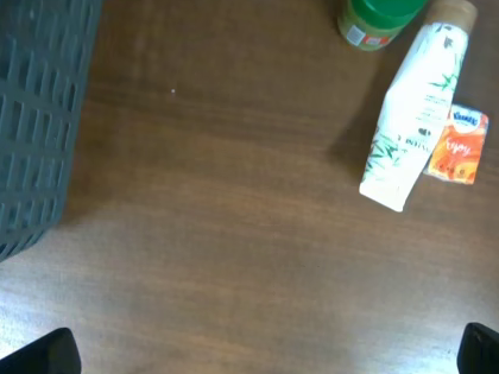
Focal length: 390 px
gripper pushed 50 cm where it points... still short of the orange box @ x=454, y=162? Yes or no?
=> no
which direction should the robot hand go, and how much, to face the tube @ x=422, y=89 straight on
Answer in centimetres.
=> The in-plane displacement between the gripper axis and the tube @ x=422, y=89 amounts to 15.0 cm to the right and 1.2 cm up.
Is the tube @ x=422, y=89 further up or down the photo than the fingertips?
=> The tube @ x=422, y=89 is further up in the photo.
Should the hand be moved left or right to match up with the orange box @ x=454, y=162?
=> The orange box @ x=454, y=162 lies to the gripper's right.
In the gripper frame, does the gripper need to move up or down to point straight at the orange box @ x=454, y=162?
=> In the gripper's frame, the vertical direction toward the orange box @ x=454, y=162 is down.
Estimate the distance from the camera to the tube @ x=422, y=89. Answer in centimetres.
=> Looking through the camera, the tube @ x=422, y=89 is about 38.6 cm away.
